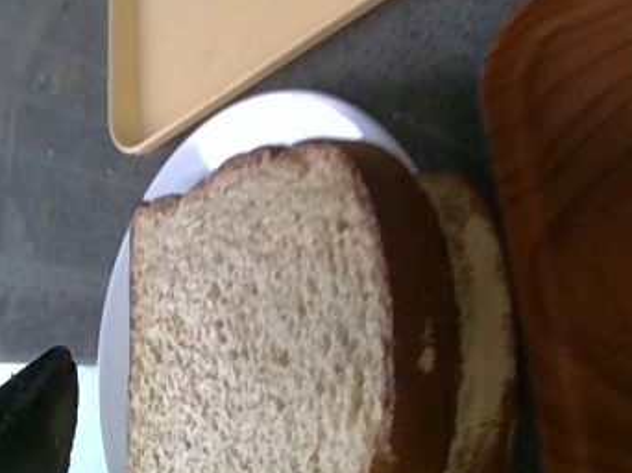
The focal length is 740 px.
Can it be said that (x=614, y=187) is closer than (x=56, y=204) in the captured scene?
Yes

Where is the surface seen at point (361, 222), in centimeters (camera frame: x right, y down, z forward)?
(1.2, -0.4, 20.0)

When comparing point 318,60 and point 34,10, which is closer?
point 318,60

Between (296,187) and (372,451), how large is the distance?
80 millimetres

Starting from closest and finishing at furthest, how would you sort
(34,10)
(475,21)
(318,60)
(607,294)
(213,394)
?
(607,294) → (213,394) → (475,21) → (318,60) → (34,10)

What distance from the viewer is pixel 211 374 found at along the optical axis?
0.241 meters

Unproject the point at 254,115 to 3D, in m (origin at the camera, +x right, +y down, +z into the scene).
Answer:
(-0.025, -0.049, 0.294)

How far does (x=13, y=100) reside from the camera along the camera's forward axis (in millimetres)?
614

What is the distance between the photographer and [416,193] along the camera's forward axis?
0.208m

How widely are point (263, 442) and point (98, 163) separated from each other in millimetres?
314

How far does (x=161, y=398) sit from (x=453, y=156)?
0.133 m

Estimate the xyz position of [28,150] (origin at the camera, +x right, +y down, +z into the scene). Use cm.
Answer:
(-22.5, -6.8, 57.4)

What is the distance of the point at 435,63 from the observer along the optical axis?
0.272m

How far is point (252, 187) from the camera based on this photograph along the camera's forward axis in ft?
0.779

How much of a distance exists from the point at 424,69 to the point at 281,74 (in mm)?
87

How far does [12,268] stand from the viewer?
1.813 ft

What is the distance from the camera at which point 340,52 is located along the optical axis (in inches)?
12.36

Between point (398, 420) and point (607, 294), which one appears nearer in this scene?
point (398, 420)

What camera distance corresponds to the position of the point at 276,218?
8.91 inches

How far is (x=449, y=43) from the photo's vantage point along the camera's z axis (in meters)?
0.269

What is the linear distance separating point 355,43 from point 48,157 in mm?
319

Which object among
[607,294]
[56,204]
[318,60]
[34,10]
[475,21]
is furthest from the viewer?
[34,10]
